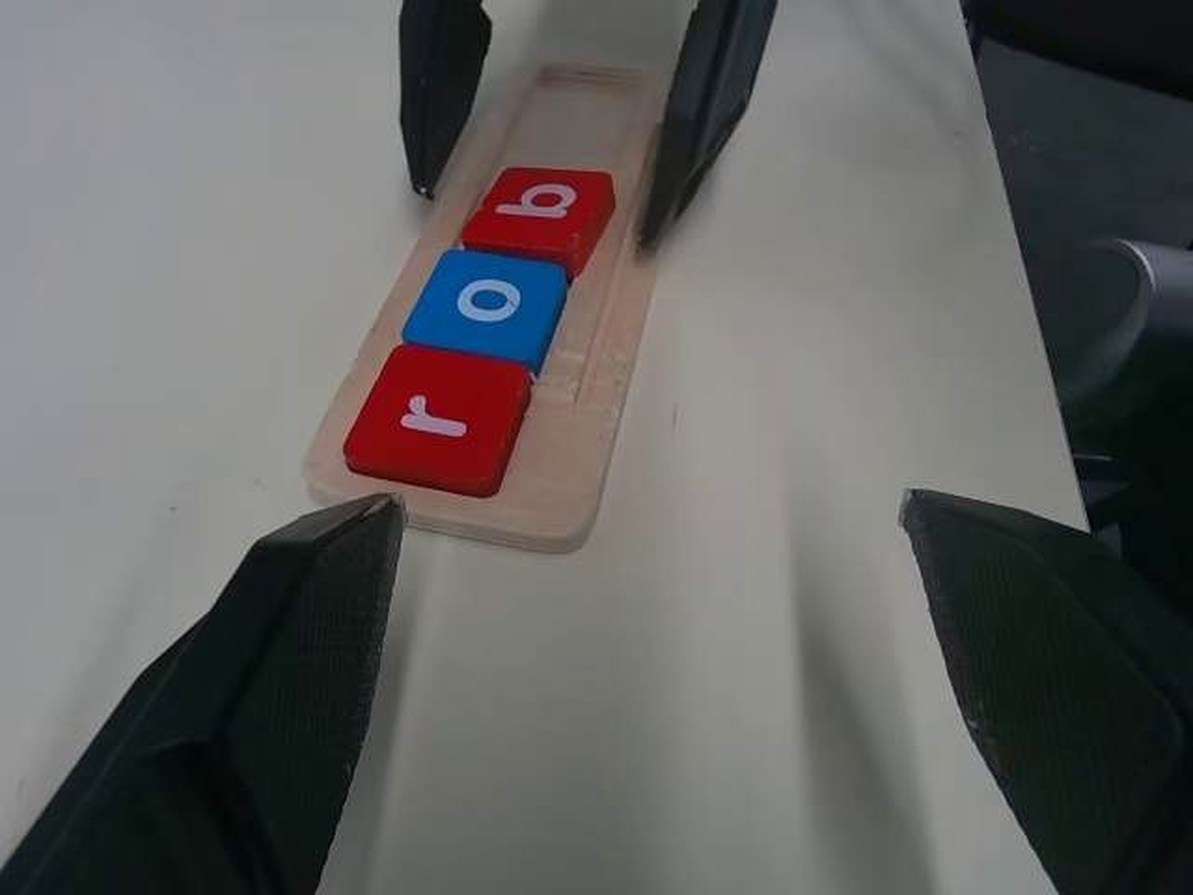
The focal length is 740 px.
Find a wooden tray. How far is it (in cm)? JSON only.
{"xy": [573, 116], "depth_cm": 20.0}
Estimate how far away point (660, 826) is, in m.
0.105
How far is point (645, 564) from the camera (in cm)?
12.7
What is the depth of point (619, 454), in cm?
13.9
